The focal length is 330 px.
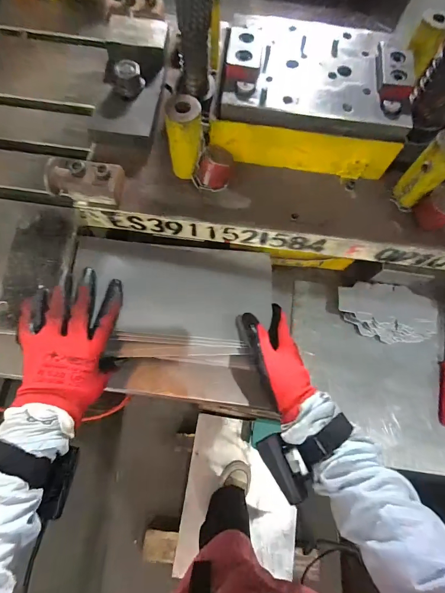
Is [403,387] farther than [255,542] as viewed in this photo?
No

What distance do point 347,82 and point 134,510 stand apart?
1408 mm

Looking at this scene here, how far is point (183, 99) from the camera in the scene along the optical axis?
0.36 metres

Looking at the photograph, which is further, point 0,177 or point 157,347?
point 0,177

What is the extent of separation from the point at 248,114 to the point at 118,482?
1.32 metres

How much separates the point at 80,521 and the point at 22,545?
1.10 meters

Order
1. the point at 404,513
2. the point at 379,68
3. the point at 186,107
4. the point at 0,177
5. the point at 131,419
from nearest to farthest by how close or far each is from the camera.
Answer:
the point at 404,513 → the point at 186,107 → the point at 379,68 → the point at 0,177 → the point at 131,419

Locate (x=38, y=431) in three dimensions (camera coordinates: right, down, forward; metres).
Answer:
(-0.185, 0.136, 0.335)

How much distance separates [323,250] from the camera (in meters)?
0.46

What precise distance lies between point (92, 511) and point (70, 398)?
115.4 cm

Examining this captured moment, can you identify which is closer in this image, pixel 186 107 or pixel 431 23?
pixel 186 107

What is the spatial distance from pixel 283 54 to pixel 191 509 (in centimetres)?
128.8

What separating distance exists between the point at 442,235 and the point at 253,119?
0.29m

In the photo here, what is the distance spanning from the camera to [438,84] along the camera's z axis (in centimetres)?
39.5

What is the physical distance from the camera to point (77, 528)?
3.964 ft

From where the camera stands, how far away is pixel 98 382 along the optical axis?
1.314ft

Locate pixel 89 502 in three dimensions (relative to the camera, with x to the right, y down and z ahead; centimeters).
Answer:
(-49.4, 76.6, 123.6)

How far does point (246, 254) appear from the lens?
0.54 meters

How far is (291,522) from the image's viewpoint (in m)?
1.17

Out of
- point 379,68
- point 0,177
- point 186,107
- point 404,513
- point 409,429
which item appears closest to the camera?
point 404,513

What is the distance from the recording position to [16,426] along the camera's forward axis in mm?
336

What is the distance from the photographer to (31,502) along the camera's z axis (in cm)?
30.8

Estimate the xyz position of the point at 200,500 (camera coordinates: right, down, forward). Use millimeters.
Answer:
(-75, 712, 1161)
